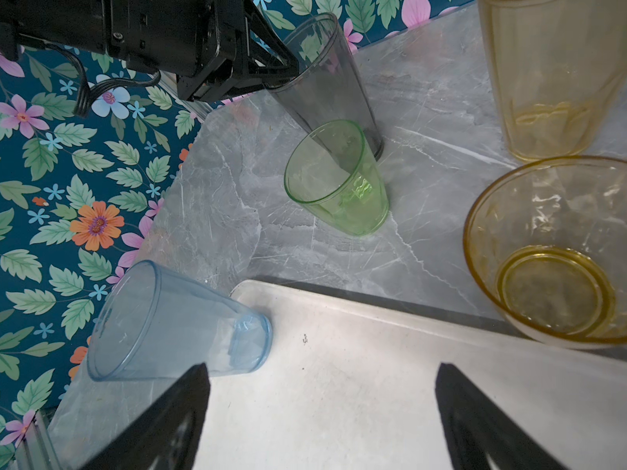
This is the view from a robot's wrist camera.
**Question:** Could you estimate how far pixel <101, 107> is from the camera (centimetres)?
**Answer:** 60.3

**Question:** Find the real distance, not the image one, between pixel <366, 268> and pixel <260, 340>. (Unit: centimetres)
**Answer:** 13.2

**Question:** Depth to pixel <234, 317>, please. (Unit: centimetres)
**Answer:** 25.5

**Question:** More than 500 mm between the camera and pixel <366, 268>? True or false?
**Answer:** False.

